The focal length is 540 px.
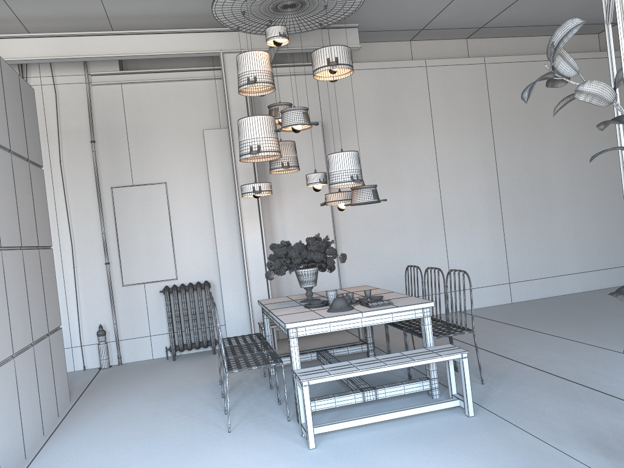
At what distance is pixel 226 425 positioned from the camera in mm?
4330

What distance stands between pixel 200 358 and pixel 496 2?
6269 millimetres

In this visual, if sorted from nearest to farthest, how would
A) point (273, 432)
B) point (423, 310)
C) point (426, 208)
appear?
point (273, 432) < point (423, 310) < point (426, 208)

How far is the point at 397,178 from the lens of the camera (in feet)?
26.5

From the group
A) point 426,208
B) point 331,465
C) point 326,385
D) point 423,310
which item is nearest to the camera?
point 331,465

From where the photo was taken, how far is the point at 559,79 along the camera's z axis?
2094mm

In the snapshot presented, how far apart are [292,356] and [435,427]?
3.79ft

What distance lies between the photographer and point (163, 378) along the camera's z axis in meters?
6.12

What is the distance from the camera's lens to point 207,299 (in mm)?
7118

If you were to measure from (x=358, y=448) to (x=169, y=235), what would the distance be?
4602mm

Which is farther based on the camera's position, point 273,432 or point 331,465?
point 273,432

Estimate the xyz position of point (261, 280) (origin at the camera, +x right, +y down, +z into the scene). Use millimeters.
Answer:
(-658, 595, 6991)

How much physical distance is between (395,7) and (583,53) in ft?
12.1

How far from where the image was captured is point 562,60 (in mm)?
2004

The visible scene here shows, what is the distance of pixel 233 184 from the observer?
739 cm

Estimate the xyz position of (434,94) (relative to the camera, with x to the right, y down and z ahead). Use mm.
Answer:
(1863, -2123, 8240)

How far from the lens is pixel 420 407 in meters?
3.97

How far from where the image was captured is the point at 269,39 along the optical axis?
4651 mm

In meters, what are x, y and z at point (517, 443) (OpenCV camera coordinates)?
(1.29, 1.31, 3.39)

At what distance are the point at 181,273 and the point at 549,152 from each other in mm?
6016

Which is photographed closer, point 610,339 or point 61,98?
point 610,339

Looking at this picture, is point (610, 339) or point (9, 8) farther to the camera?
point (9, 8)

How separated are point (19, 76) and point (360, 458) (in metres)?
4.53
